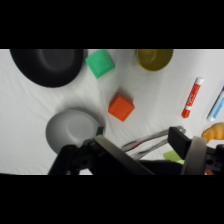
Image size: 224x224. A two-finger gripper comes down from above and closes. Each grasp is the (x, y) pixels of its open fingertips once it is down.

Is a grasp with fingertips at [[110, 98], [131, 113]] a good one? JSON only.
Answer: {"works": true}

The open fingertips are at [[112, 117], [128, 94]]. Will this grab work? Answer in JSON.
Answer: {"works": true}

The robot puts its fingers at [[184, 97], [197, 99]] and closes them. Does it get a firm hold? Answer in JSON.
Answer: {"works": true}

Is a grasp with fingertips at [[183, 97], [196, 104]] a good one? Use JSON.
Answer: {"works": true}

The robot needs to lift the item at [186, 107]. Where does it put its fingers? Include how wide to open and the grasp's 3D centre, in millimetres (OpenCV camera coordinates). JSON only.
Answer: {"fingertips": [[185, 97], [196, 99]], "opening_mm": 36, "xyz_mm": [240, -46, 371]}

